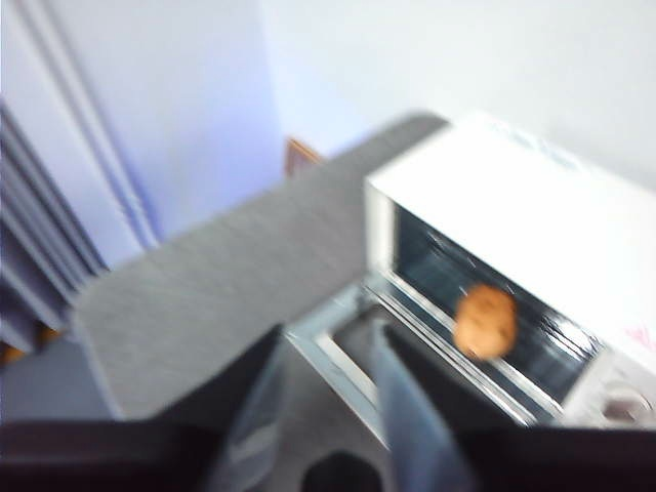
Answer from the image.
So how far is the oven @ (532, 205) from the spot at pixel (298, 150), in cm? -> approx 98.4 cm
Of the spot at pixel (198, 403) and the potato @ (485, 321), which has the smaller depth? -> The spot at pixel (198, 403), by the look of it.
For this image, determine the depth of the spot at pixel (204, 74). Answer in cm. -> Its depth is about 117.6 cm.
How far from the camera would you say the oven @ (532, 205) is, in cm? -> It's about 50.1 cm away.
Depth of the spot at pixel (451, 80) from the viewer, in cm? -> The camera is 84.1 cm from the spot at pixel (451, 80).
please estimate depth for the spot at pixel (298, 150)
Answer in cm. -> It's 139.7 cm away.
